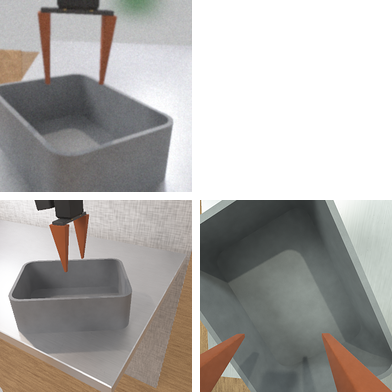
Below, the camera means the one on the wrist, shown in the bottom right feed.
Of the two, the bin at (288, 293) and pixel (203, 240), which one is farther back?
The bin at (288, 293).
Tell me how far into the scene pixel (205, 314) sits, measured from the camera.
6 inches.
How far off is pixel (358, 242) from whoever took this picture?
8 inches.
I'd like the distance from the camera to pixel (224, 223).
6 inches.
Could you estimate how much farther pixel (237, 385) is from the camera than pixel (277, 341)?
44 inches.
